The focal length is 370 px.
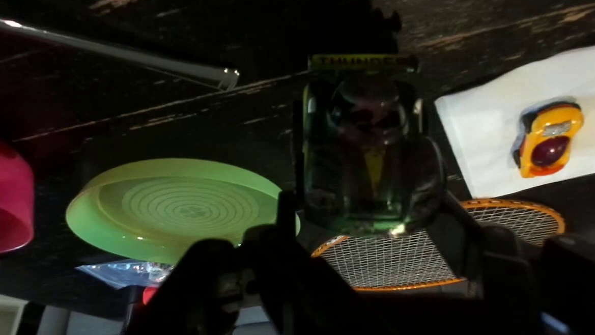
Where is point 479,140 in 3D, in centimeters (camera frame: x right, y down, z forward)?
(12.5, -1.9, 25.8)

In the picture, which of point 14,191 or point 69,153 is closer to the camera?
point 14,191

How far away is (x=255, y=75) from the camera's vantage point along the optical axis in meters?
0.198

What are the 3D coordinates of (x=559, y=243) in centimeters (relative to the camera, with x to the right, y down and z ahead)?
(8.0, 2.3, 11.5)

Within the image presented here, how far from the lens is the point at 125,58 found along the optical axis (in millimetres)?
178

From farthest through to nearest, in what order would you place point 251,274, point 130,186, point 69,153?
point 130,186, point 69,153, point 251,274

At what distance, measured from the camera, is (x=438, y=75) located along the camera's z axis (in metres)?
0.206

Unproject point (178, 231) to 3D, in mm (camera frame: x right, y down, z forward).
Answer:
(-114, 61, 358)

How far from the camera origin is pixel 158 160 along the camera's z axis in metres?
0.252

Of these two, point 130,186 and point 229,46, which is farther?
point 130,186

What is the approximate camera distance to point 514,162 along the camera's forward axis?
0.285 meters

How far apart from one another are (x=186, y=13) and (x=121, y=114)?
0.085 m

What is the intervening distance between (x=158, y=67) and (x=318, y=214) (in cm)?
11.2

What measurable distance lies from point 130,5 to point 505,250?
0.169 metres

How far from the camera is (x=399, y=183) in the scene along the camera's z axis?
0.433ft

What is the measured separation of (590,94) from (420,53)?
0.385ft

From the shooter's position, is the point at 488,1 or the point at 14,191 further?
the point at 14,191

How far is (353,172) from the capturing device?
13.3cm

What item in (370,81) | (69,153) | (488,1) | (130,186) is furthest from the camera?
(130,186)

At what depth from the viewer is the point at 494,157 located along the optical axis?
0.278m

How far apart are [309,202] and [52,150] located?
7.69 inches

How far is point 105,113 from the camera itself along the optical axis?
0.709 feet

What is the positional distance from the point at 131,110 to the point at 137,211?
0.418ft
